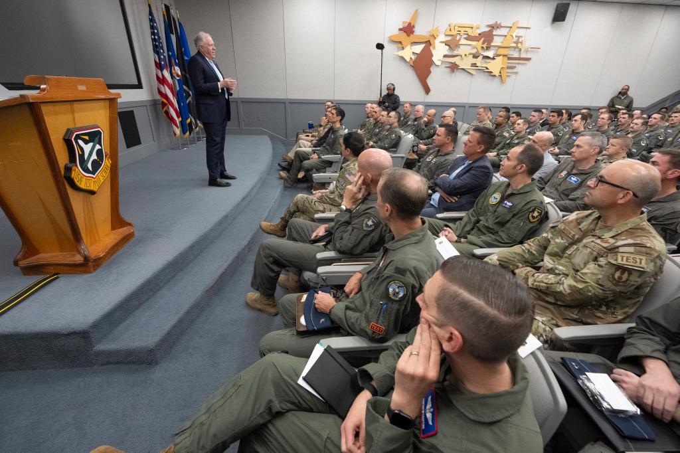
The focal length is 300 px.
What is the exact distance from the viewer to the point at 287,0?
6.02m

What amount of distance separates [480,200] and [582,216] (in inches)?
27.6

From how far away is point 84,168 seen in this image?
1.57m

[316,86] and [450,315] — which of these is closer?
[450,315]

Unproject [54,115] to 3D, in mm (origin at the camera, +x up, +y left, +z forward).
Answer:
(511, 1313, 1398)

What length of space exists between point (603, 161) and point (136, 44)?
18.2 ft

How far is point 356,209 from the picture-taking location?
1.71m

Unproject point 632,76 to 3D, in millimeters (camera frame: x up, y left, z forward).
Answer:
(3535, -6874, 7156)

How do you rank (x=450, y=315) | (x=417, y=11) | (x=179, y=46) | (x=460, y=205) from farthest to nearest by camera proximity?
(x=417, y=11), (x=179, y=46), (x=460, y=205), (x=450, y=315)

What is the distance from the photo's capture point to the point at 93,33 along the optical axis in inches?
130

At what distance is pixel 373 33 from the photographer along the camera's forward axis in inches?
250

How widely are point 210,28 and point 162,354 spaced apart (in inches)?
260

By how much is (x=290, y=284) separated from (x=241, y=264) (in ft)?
1.73

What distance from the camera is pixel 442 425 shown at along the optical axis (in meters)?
0.69

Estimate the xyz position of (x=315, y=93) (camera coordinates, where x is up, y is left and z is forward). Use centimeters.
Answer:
(293, 55, 670)

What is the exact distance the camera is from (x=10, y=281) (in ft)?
5.16

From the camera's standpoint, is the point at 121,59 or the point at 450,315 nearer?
the point at 450,315

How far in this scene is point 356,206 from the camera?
175cm

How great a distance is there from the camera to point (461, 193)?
7.99 feet

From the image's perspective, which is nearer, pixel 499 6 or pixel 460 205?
pixel 460 205

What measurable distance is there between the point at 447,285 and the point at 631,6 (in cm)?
971

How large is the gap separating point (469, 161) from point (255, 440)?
2355 millimetres

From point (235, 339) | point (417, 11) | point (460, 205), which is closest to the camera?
point (235, 339)
